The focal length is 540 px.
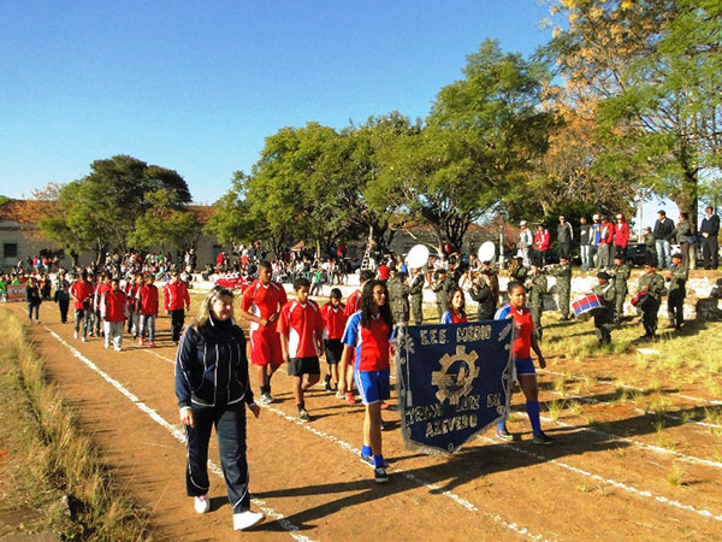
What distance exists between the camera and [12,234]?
2478 inches

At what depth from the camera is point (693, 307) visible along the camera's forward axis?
46.5 ft

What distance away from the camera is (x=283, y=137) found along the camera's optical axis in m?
42.0

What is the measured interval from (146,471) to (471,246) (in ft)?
105

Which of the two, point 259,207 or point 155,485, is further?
point 259,207

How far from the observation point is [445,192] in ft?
88.3

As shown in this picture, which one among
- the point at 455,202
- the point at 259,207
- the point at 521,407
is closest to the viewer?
the point at 521,407

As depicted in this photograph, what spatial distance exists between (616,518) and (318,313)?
4.55 meters

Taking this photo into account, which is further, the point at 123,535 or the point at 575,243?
the point at 575,243

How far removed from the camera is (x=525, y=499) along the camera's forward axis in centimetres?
511

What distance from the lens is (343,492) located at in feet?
17.4

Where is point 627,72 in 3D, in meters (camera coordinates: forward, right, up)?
(18.06, 8.93, 6.63)

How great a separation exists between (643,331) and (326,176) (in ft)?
88.1

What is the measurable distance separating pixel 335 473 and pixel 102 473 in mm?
2431

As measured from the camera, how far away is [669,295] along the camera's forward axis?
13180 mm

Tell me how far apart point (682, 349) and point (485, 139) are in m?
17.2

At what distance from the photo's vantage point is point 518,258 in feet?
46.9

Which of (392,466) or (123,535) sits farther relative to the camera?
(392,466)

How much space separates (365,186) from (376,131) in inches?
163

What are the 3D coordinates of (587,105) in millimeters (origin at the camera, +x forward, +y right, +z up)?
(25641, 10790, 7871)

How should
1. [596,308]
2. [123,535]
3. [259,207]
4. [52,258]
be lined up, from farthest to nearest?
[52,258], [259,207], [596,308], [123,535]

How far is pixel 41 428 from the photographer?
22.2 feet

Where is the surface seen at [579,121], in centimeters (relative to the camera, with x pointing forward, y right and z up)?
(3069, 1243, 853)
